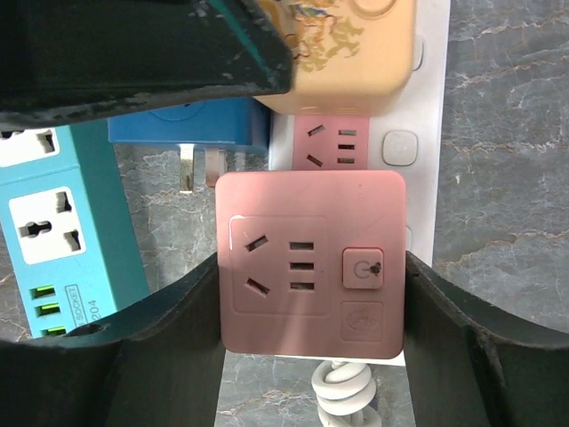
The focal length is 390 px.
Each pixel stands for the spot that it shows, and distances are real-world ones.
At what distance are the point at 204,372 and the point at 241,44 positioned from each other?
8.9 cm

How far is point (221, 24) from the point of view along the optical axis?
96mm

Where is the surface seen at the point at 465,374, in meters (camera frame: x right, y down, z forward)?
(0.037, 0.033, 0.074)

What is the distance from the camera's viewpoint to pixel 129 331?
3.03 inches

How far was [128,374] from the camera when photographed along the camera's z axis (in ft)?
0.22

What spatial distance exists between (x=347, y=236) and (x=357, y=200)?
11 millimetres

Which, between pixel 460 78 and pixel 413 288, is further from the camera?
pixel 460 78

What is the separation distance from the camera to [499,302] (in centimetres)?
19.6

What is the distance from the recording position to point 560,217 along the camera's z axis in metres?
0.19

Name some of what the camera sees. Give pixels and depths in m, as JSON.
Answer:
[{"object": "white socket strip", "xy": [437, 134], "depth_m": 0.166}, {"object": "pink plug", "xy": [300, 240], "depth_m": 0.117}]

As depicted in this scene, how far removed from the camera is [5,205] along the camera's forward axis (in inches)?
7.96

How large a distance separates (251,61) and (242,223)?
1.84 inches

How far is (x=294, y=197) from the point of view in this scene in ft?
0.38

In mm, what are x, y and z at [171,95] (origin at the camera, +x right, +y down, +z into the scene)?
(-26, -27, 90)

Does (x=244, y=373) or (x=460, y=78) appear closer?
(x=460, y=78)

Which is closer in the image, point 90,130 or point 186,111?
point 186,111

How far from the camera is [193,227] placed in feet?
0.72

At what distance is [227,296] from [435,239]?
12.4cm
